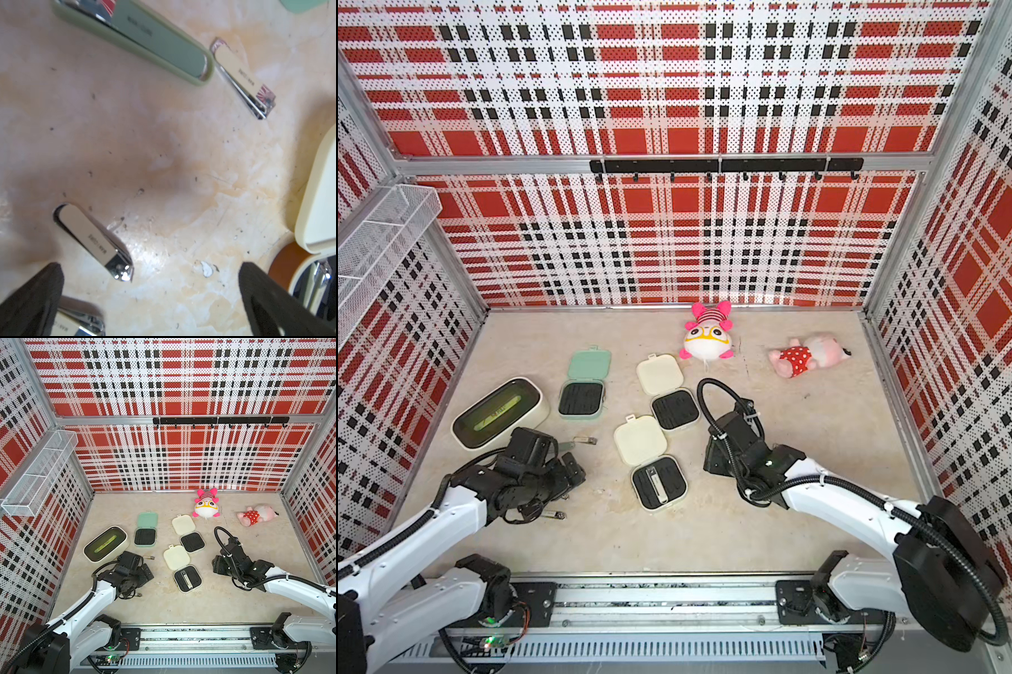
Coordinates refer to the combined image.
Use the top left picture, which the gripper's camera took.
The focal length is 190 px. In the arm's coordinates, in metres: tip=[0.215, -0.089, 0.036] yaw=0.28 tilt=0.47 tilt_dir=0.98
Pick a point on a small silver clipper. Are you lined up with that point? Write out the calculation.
Small silver clipper: pixel (93, 241)
Where the gripper would land: (134, 245)
Offset right in the image: about -0.024 m
Offset up in the image: about 0.010 m
Image right, in the arm's axes = (cos(yaw), sin(yaw)) = (cos(0.28), sin(0.28)) = (0.961, 0.276)
Image up, in the arm's axes = (-sin(yaw), cos(yaw)) = (-0.276, 0.961)
Move = offset right * image right + offset up * image up = -0.024 * (0.961, 0.276) + 0.010 * (-0.276, 0.961) = (-0.026, 0.003) m
Target = tip + move = (0.215, -0.089) + (-0.026, 0.003) = (0.189, -0.086) m
Distance to move = sqrt((-0.026)^2 + 0.003^2) = 0.026 m
Lined up (within 0.02 m)? 0.026 >= 0.02, so no
